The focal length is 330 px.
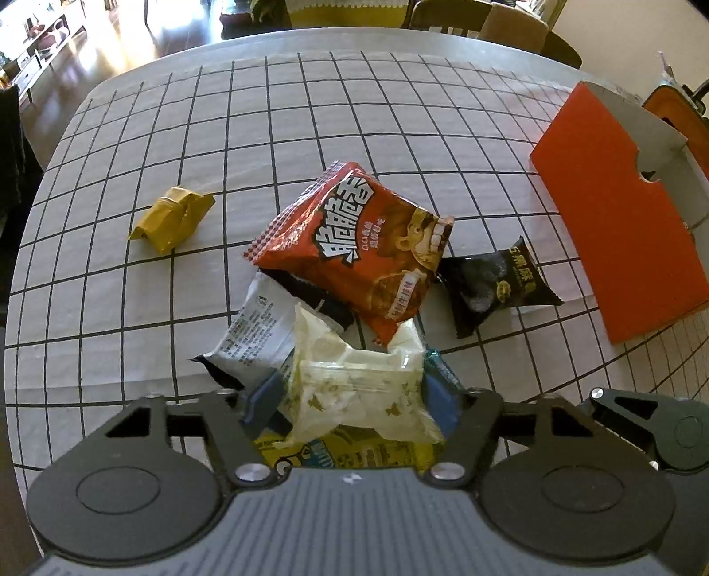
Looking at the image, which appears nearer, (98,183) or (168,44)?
(98,183)

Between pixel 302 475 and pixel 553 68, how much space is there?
68.3cm

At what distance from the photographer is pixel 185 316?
0.19 m

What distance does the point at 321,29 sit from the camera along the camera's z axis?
1.126 ft

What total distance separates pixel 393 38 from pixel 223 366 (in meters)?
0.45

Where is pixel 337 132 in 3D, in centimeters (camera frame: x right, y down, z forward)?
(-1.2, -13.9, 25.9)

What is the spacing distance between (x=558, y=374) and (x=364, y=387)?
0.16 metres

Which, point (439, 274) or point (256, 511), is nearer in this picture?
point (256, 511)

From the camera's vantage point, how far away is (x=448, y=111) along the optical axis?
0.29m

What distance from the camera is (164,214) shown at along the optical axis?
18.4cm

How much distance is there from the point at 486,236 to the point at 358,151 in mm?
122

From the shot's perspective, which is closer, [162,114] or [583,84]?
[583,84]

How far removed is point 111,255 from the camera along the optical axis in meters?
0.19

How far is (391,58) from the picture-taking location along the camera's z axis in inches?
12.81

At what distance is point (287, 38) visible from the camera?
32.5cm

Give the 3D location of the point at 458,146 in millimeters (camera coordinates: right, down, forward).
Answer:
(97, -136, 272)

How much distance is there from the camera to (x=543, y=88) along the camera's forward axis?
363 millimetres

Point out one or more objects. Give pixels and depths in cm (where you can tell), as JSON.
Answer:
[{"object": "counter", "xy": [133, 310], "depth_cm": 18.3}, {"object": "tablecloth", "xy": [133, 275], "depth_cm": 19.2}, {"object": "floor", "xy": [84, 67]}, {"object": "pale wrapped snack", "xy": [359, 390], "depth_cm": 13.4}]
